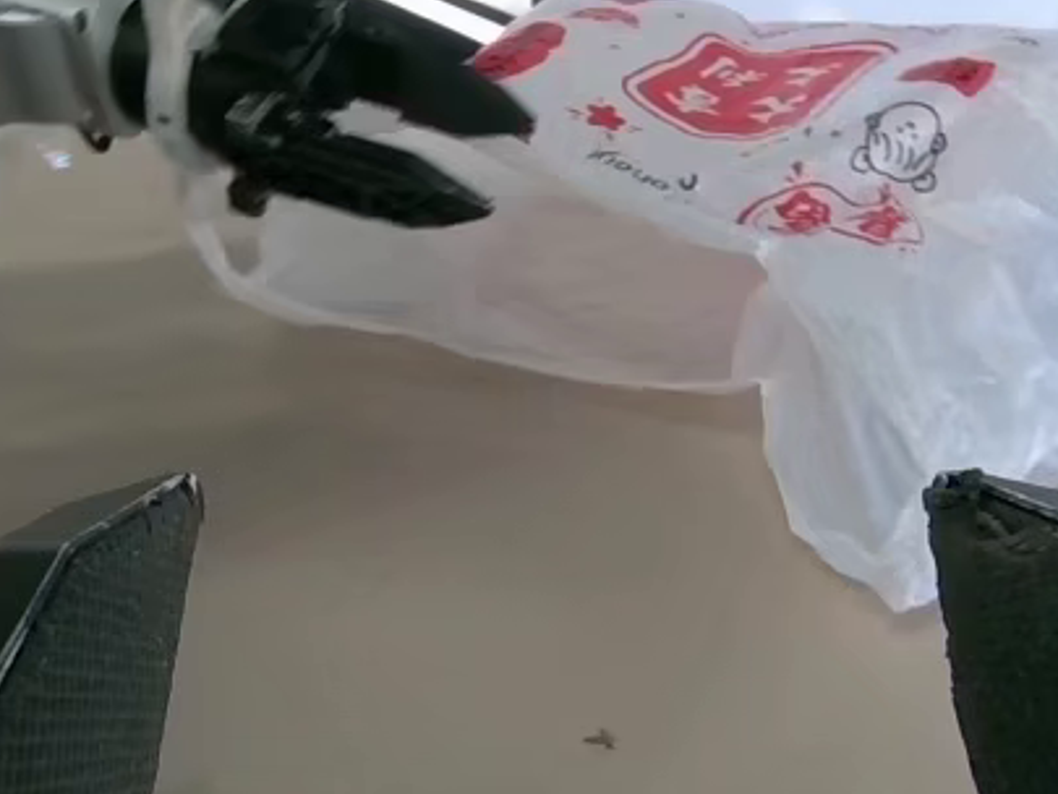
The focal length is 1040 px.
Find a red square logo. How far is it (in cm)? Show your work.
Position in the image: (722, 87)
Opposite edges: (625, 82), (839, 92)
Span in the image = sqrt((839 - 625)^2 + (92 - 82)^2) = 214 px
Actual span ≈ 8.8 cm
Distance from the camera = focal length * actual span / span in the image = 1040 * 8.8 / 214 = 42.8 cm
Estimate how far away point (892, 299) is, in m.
0.325
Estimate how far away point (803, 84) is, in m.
0.422
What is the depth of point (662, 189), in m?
0.375
